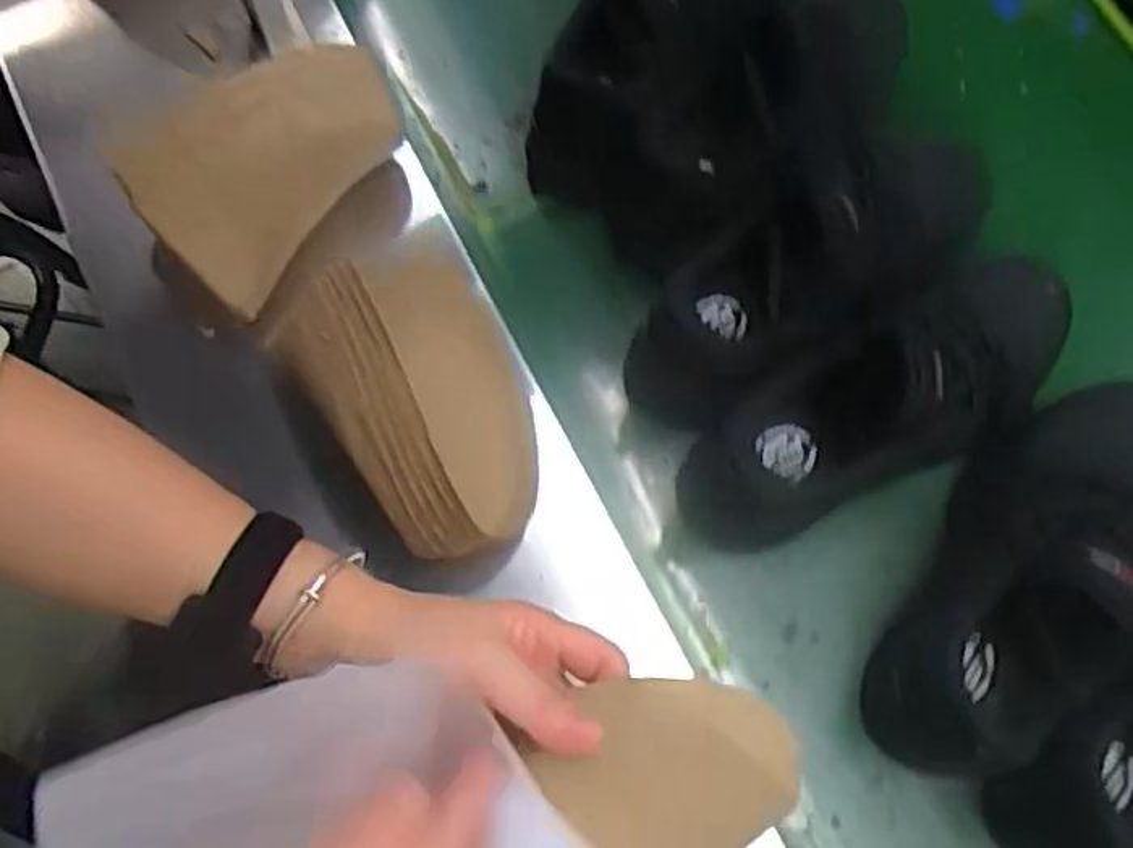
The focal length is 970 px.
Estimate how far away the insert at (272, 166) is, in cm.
59.5
